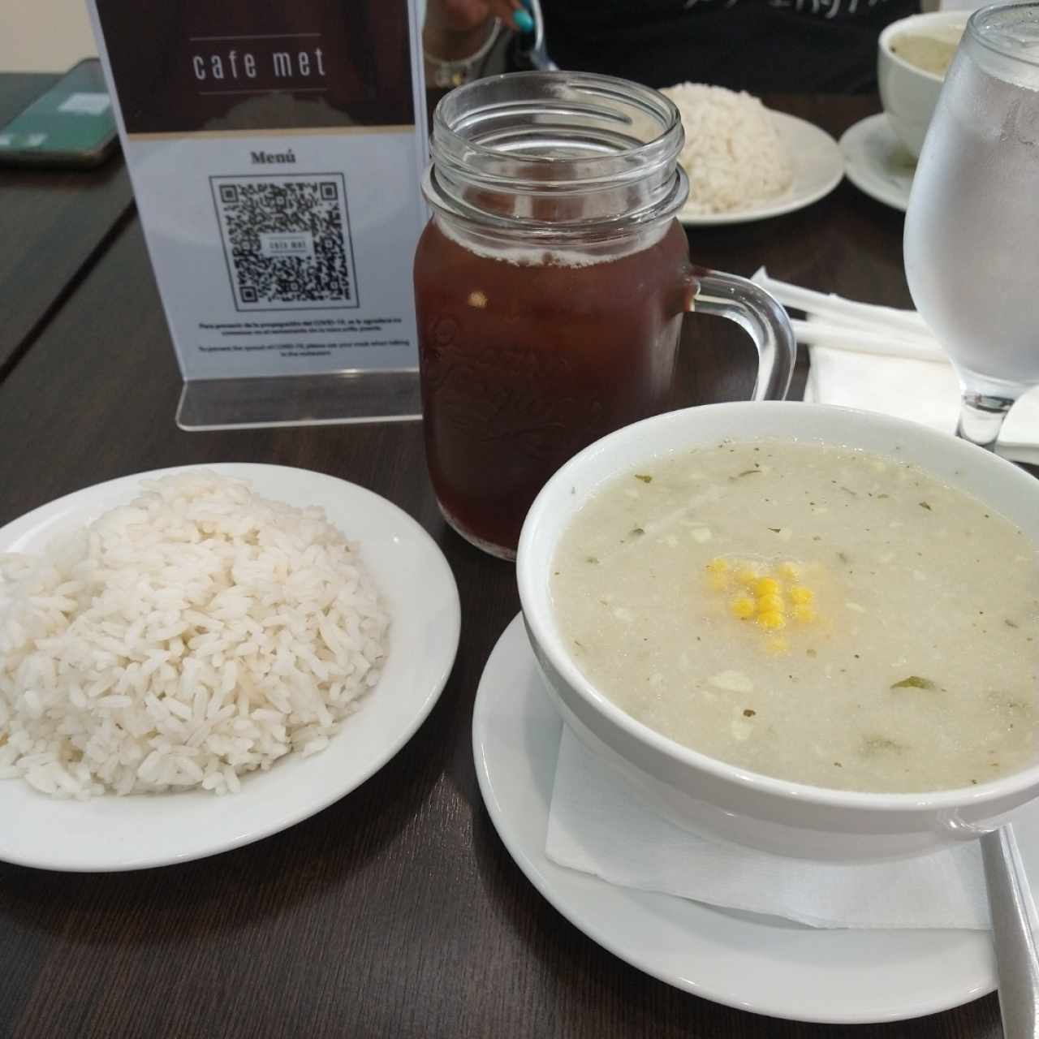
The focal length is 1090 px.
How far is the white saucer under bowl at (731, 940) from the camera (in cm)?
22.5
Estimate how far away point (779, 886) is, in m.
0.24
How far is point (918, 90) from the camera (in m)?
0.52
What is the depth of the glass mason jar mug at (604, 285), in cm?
30.7
